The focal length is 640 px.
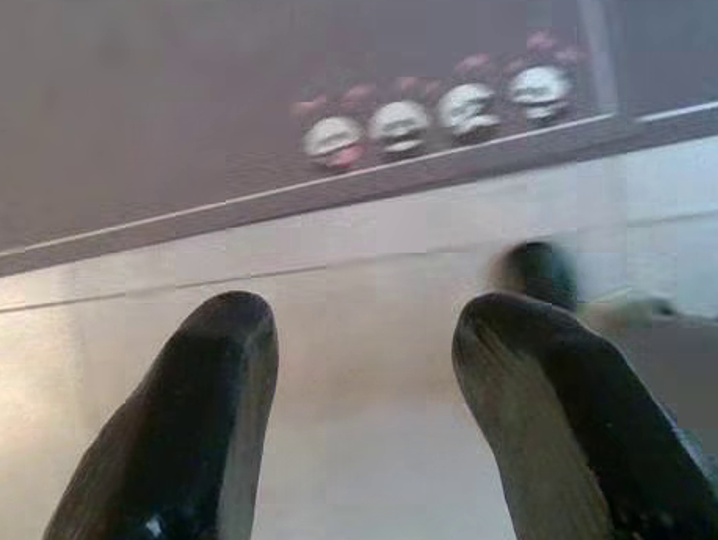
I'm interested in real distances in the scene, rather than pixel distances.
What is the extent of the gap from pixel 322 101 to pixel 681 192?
13.75 inches

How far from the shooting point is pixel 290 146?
63.2cm

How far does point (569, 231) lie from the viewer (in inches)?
24.20

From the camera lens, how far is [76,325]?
69.1 centimetres

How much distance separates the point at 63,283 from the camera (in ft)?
2.258

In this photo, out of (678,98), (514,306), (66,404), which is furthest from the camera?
(66,404)

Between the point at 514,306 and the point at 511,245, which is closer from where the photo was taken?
the point at 514,306

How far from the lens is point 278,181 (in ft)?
2.092

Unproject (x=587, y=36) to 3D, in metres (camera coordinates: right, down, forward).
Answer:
(0.208, -0.213, 0.590)

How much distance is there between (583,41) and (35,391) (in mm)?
685

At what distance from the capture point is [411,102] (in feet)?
2.008

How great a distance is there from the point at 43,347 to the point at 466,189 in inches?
19.54

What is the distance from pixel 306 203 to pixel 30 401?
398 mm

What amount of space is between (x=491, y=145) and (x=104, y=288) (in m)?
0.433

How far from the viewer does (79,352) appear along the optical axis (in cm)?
69.4

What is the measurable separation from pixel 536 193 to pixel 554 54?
0.421 feet

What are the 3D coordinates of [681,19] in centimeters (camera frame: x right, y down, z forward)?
(28.9, -22.5, 58.2)

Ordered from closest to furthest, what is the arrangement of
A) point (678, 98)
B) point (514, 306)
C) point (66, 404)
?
point (514, 306) → point (678, 98) → point (66, 404)

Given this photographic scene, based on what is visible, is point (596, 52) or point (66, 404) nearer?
point (596, 52)

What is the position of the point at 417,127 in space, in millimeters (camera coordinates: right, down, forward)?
(56, -136, 614)

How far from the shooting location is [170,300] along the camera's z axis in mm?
671

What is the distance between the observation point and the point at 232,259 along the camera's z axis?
0.655 metres

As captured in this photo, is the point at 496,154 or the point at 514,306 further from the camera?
the point at 496,154
